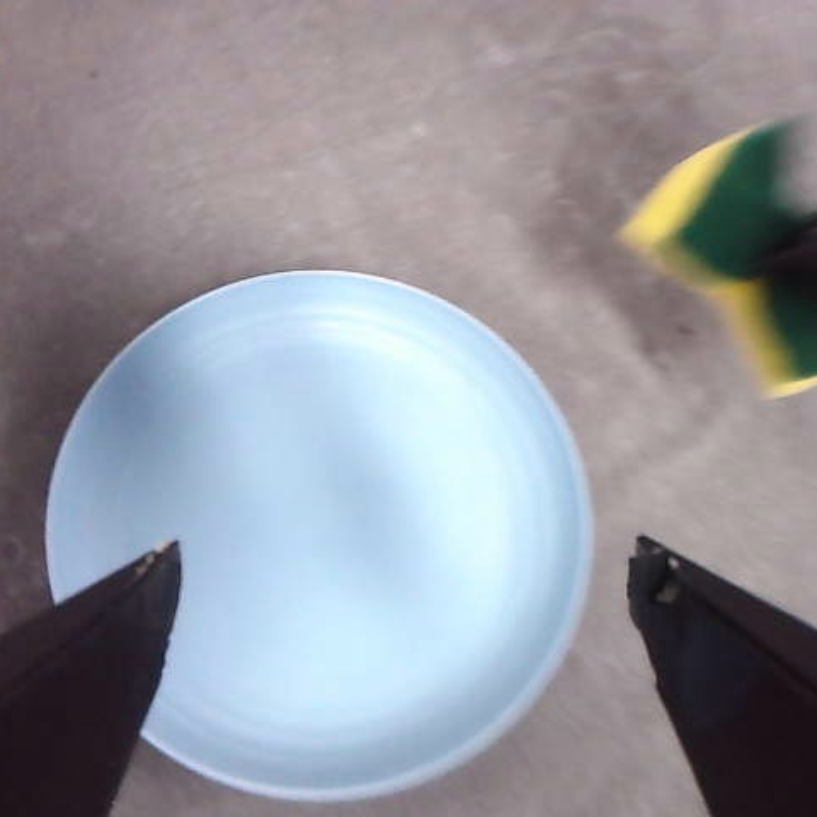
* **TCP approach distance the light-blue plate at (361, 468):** 6.8 in.
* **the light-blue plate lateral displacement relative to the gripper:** Left: 0.7 in.
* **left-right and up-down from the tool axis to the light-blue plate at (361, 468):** Left: 0.7 in and down: 2.4 in.
